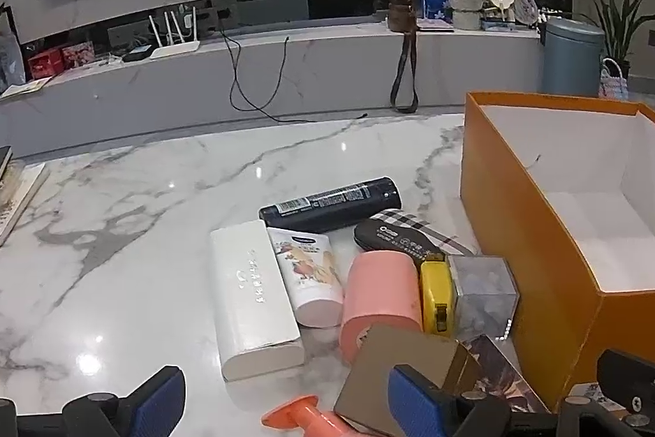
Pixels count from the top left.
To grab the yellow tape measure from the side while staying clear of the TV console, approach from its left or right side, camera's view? Right.
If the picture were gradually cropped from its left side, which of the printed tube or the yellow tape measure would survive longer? The yellow tape measure.
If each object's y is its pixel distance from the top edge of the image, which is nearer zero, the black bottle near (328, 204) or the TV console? The TV console.
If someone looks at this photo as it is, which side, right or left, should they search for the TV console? Left.
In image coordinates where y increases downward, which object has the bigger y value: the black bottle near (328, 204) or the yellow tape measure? The yellow tape measure.
